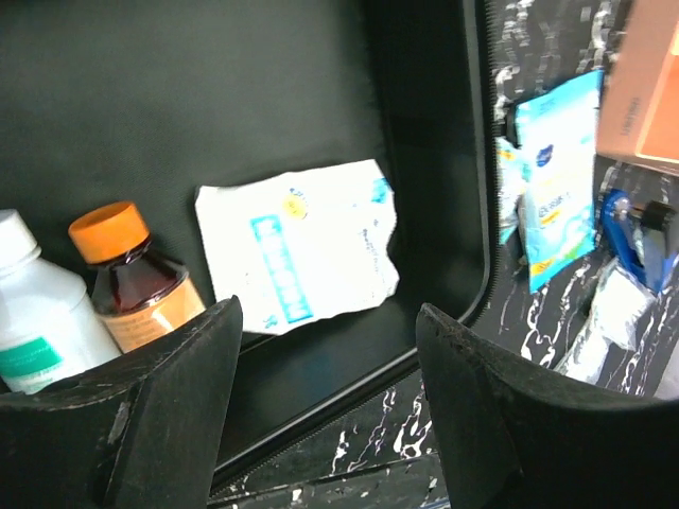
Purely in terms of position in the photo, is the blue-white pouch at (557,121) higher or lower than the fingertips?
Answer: Higher.
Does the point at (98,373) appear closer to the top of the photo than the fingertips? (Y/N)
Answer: N.
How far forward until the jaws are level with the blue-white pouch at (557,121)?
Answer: 21.5 cm.
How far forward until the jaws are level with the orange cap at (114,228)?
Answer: 3.9 cm.
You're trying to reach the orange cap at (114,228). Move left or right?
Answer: Left.
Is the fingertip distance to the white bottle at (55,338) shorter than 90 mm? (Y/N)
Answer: N.
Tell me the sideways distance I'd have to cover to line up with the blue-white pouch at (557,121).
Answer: Right by 18.1 cm.
